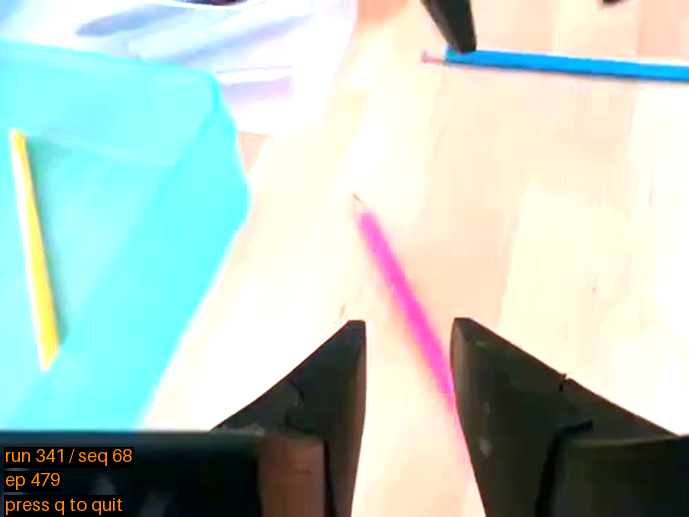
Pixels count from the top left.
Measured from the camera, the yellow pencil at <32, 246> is 9.2 inches away.
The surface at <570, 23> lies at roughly 10.7 inches from the camera.
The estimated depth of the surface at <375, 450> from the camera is 6.8 inches.
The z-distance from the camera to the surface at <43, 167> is 10.4 inches.
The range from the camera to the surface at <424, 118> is 9.8 inches.
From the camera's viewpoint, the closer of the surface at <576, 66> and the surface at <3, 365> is the surface at <3, 365>.
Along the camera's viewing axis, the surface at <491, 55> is 10.4 inches out.
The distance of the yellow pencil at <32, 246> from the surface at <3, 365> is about 2.3 inches.
